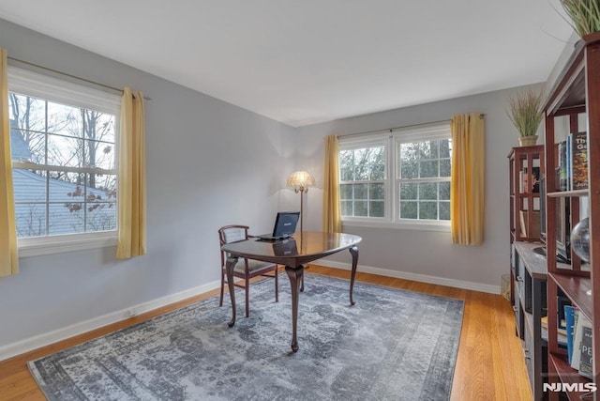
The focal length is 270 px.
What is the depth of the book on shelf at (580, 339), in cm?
104.6
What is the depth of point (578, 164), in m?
1.031
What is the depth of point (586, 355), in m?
1.016
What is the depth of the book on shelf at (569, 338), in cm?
113.2
